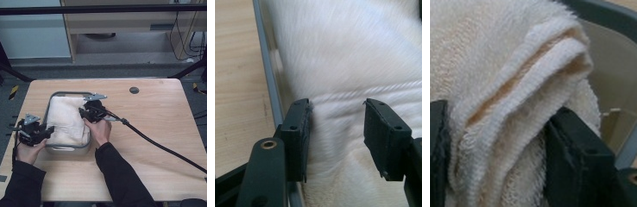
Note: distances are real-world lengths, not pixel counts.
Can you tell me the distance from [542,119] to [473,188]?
27 mm

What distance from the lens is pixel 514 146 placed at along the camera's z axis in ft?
0.29

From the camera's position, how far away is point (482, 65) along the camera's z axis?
92mm

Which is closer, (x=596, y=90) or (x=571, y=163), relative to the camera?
(x=571, y=163)

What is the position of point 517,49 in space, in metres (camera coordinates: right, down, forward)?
(-0.005, -0.015, 0.090)

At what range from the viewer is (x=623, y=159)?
9.5 cm

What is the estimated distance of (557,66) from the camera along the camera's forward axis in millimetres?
88

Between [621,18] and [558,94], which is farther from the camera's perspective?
[621,18]

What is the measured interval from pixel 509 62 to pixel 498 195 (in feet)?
0.12

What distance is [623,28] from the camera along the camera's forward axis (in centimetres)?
16.4

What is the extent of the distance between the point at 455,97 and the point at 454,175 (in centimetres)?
2.3

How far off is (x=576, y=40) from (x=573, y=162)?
3.4 cm

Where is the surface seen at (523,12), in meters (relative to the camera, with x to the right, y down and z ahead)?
(-0.003, -0.026, 0.094)

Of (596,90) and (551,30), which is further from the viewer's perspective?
(596,90)

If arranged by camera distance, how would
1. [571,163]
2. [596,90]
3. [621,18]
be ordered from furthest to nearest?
[596,90]
[621,18]
[571,163]

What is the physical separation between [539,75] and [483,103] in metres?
0.02

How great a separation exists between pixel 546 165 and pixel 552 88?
2.1 cm

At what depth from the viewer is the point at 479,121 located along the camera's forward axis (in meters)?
0.09

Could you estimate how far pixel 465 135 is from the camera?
0.282 feet

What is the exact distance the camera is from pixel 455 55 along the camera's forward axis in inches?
3.80

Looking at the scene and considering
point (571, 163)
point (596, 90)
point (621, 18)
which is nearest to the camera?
point (571, 163)

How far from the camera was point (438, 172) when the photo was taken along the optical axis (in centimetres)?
7.4

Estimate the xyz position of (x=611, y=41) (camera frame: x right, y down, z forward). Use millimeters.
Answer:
(37, -31, 170)
